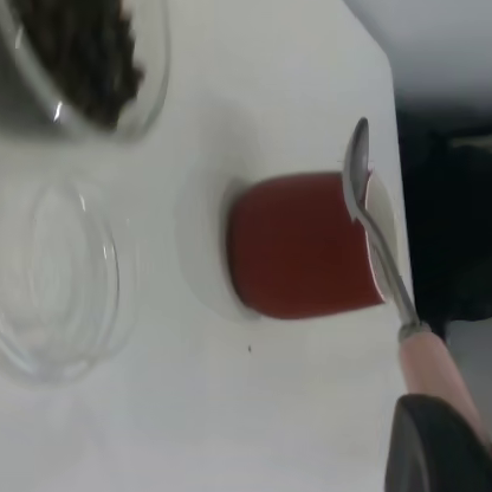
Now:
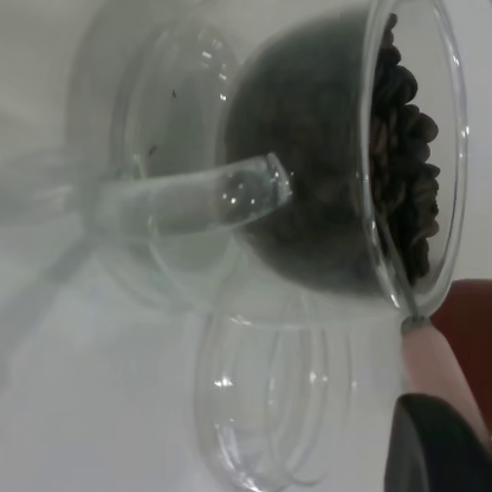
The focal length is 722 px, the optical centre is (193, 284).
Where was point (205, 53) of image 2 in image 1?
out of view
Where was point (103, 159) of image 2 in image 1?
out of view
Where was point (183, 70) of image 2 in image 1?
out of view
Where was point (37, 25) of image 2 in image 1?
out of view
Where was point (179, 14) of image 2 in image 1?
out of view
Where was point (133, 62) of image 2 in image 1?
out of view
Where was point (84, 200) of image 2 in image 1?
out of view
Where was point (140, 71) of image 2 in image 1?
out of view
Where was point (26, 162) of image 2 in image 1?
out of view
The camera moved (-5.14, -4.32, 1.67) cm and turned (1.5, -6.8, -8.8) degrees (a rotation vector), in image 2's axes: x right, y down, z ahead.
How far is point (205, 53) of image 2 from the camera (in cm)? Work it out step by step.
In image 1: out of view, so can't triangulate
Depth by eye ≈ 24.9 cm
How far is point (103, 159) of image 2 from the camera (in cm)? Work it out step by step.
In image 1: out of view, so can't triangulate
Depth by eye ≈ 21.2 cm
